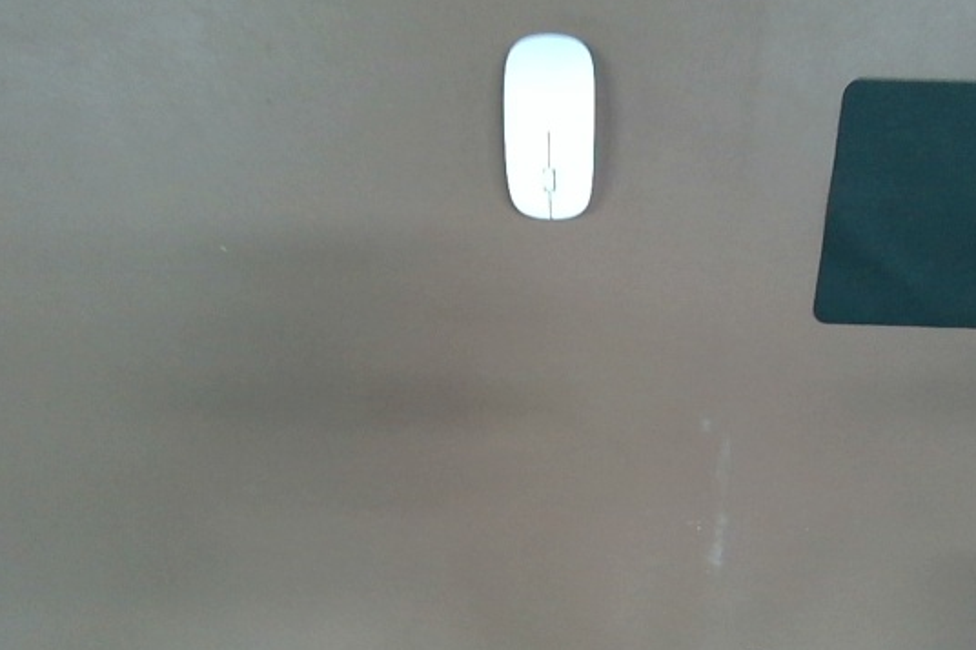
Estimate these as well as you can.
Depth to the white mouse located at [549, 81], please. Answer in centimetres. 44.6 centimetres.
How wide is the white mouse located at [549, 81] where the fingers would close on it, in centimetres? 5.8 centimetres.
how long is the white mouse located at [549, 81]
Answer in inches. 4.5 inches.
